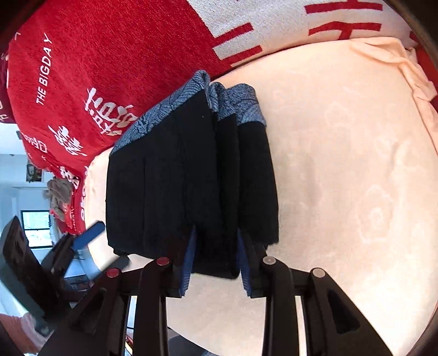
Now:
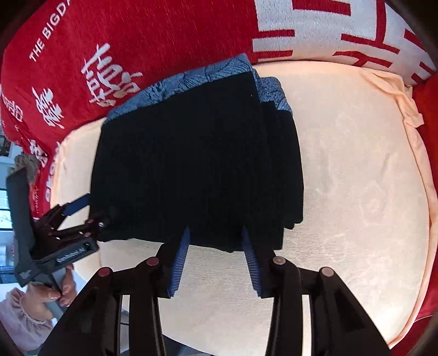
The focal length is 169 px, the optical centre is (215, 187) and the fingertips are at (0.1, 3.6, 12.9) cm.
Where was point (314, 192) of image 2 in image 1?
[298, 207]
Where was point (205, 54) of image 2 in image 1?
[177, 77]
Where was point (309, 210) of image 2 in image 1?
[290, 230]
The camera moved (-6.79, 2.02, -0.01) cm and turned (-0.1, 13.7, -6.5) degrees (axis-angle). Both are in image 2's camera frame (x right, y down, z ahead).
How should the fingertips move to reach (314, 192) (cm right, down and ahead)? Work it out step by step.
In image 1: (298, 207)
Lens distortion: too large to triangulate
Depth by eye ~ 16.2 cm
Right of the camera ~ 10.9 cm
Down from the camera ~ 0.6 cm
Offset = (right, down, depth) - fingertips = (10.9, 0.6, 16.2) - (0.1, 3.6, 12.9) = (10.8, -3.0, 3.3) cm
If I closed now, would that point be between the fingertips? no
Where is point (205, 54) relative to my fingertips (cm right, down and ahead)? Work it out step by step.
In image 1: (177, 77)
Lens distortion: noticeable, but triangulation still works here
Without the rotation = (177, 77) rotated by (0.1, -13.7, 6.5) degrees = (146, 62)
Disparity in x = 146 - 205 = -59 px
Pixels from centre = 146 - 215 = -69 px
Depth = (focal length * move right - pixels from centre * move ahead) / disparity = (169 * (-6.79) - (-69) * (-0.01)) / (-59) = (-1147.51 - 0.69) / (-59) = -1148.2 / (-59) = 19.5 cm
Right of the camera ~ -1.4 cm
Down from the camera ~ -19.8 cm
Offset = (right, down, depth) - fingertips = (-1.4, -19.8, 19.5) - (0.1, 3.6, 12.9) = (-1.5, -23.4, 6.6) cm
If I closed now, would that point be between the fingertips? no
